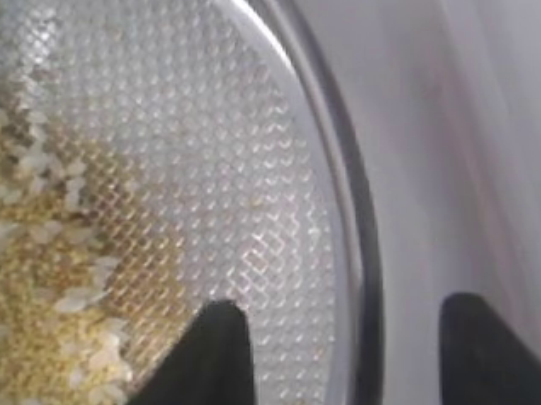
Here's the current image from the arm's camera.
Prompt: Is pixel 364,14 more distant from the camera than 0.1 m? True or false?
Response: True

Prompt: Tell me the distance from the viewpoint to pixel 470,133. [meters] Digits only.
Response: 0.187

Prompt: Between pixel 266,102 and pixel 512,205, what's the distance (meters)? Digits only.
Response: 0.060

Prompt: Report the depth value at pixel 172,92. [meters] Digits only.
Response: 0.197

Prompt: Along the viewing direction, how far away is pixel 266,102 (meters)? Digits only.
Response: 0.190

